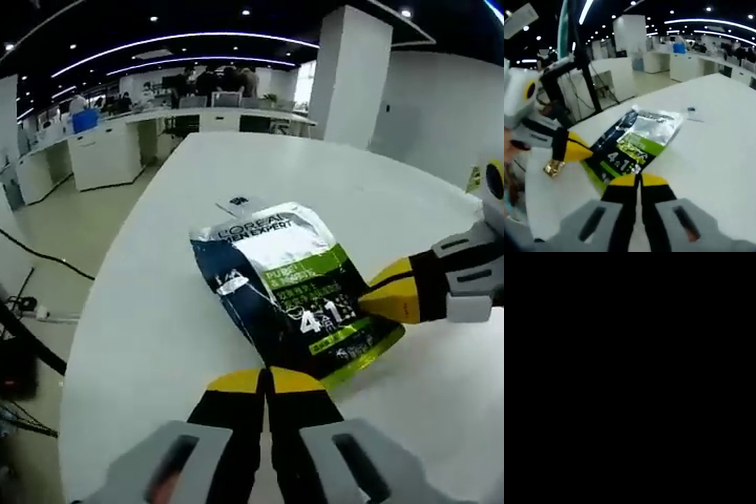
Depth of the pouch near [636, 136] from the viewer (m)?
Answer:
0.154
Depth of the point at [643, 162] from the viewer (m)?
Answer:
0.127
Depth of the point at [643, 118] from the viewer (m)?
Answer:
0.168
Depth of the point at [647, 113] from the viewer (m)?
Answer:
0.174
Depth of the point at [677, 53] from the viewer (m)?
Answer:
2.000
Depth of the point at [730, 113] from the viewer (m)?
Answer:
0.222
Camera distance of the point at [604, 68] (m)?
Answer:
1.598
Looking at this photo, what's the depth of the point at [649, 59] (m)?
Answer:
2.972
